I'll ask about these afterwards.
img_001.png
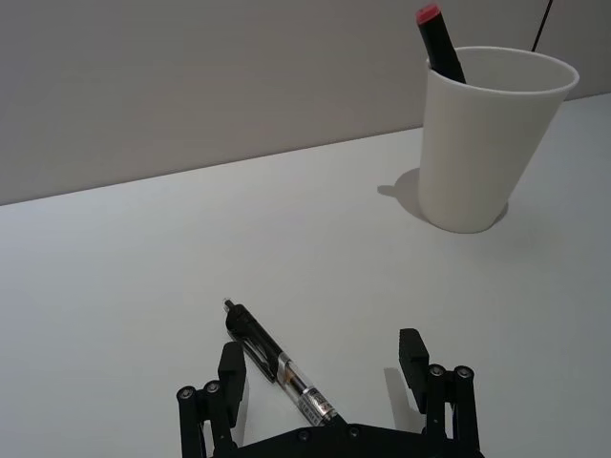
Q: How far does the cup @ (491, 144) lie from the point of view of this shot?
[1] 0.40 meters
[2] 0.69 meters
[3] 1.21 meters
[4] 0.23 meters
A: 4
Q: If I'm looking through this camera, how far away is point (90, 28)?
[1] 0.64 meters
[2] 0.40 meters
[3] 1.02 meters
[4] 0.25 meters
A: 4
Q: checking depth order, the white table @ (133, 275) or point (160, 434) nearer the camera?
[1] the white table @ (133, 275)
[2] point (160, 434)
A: 2
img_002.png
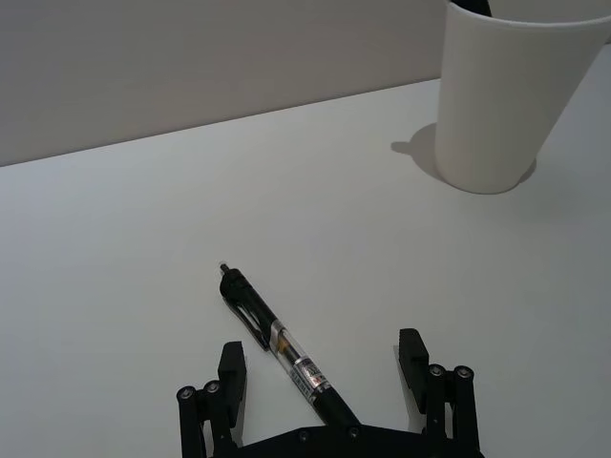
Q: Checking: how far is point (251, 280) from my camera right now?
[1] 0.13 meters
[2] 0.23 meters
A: 2
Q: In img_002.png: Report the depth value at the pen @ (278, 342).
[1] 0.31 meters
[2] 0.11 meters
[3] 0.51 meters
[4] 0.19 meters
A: 4
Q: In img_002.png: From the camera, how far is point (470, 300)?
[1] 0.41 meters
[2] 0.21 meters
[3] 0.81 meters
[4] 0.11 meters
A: 2
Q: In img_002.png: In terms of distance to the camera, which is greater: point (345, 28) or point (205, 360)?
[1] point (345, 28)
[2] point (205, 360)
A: 1
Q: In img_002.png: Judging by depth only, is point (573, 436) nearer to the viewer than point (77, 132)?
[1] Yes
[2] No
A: 1
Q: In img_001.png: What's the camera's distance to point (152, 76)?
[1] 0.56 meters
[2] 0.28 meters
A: 2
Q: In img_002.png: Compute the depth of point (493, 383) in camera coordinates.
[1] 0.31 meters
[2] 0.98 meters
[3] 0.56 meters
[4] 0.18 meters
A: 4
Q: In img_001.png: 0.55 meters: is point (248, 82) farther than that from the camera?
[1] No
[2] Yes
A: 1
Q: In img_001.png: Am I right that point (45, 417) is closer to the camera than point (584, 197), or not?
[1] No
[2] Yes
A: 2
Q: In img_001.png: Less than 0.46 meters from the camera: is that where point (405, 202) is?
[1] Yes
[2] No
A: 1
